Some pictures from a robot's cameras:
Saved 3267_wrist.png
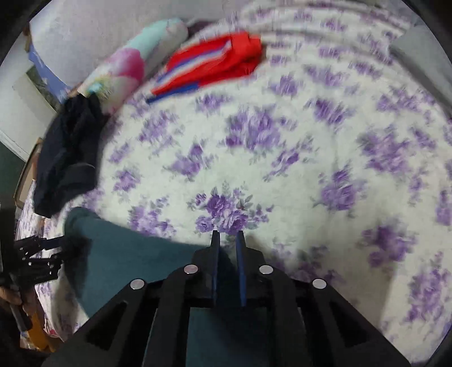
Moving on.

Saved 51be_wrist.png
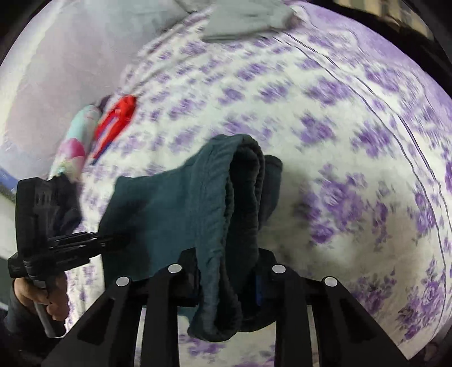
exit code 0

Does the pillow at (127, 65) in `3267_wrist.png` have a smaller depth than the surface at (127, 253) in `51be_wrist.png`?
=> No
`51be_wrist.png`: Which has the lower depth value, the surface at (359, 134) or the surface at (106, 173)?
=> surface at (359, 134)
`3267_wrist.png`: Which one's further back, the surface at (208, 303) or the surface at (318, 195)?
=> surface at (318, 195)
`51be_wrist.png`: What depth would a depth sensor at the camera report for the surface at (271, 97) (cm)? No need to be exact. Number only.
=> 22
